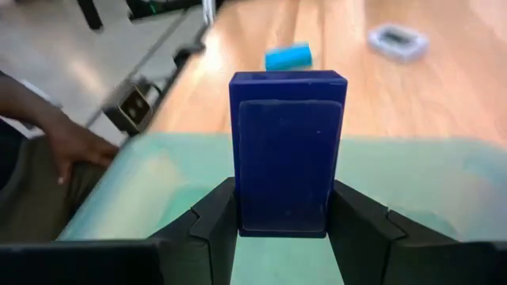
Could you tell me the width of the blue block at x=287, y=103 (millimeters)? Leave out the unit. 33
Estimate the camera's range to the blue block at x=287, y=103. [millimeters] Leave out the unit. 76
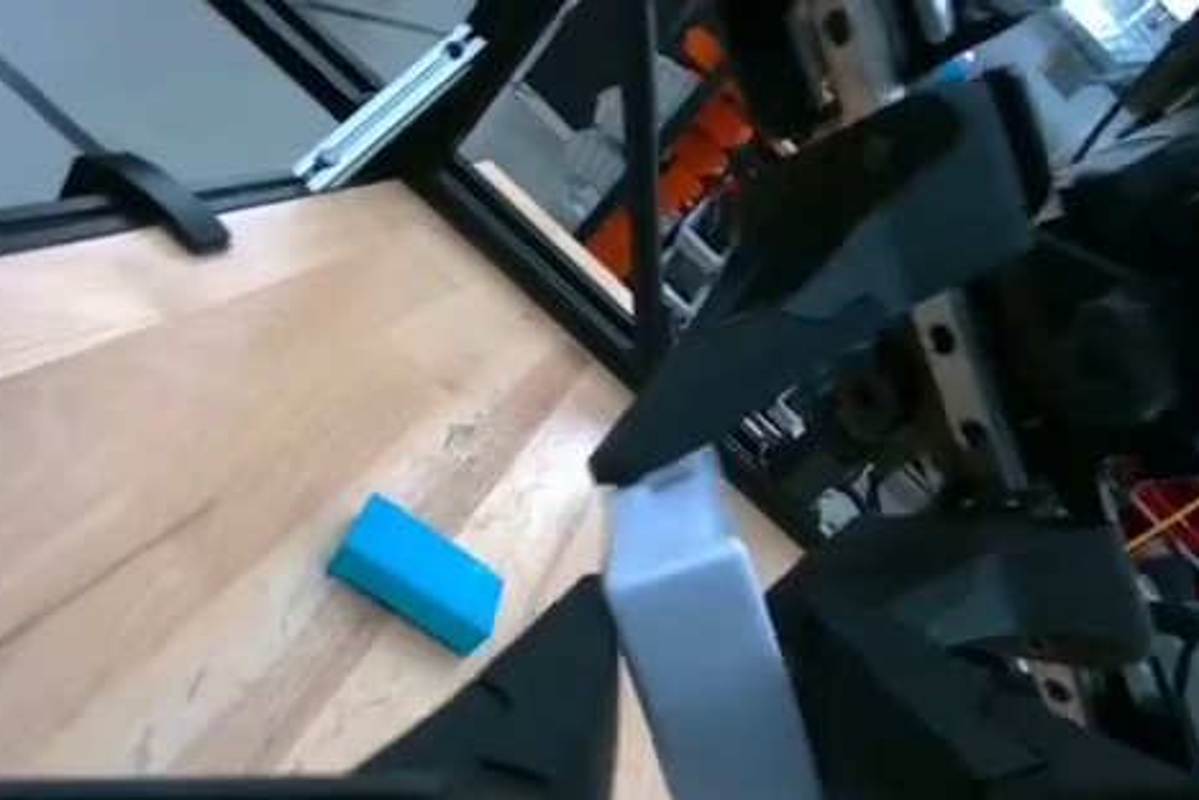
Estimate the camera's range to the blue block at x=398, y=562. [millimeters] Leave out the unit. 293
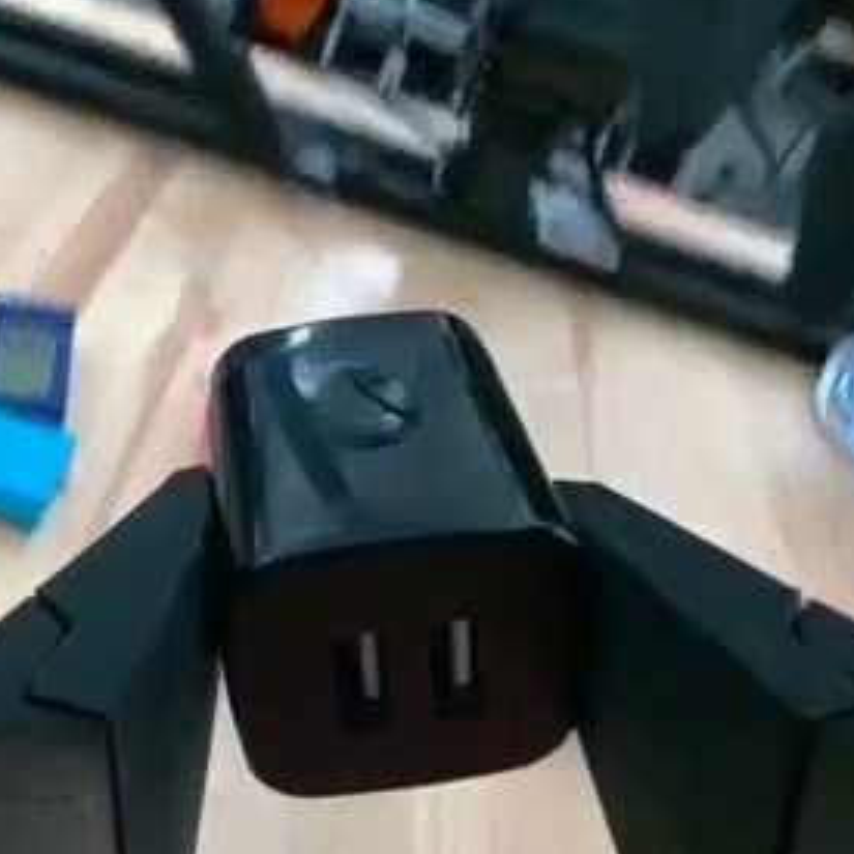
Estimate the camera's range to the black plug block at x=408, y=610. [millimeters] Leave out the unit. 87
